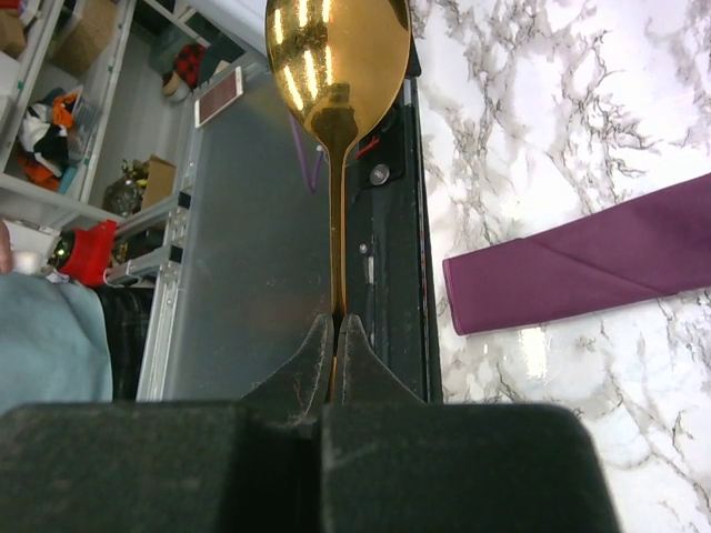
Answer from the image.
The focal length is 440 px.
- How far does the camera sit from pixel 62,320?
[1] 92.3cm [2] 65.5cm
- 1
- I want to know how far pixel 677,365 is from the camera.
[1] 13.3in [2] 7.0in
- 1
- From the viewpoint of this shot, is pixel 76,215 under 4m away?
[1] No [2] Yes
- 2
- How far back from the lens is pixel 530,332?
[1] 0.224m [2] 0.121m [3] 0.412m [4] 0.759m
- 3
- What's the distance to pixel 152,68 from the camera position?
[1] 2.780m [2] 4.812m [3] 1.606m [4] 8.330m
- 1
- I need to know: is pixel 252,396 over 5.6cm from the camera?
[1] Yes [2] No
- 1
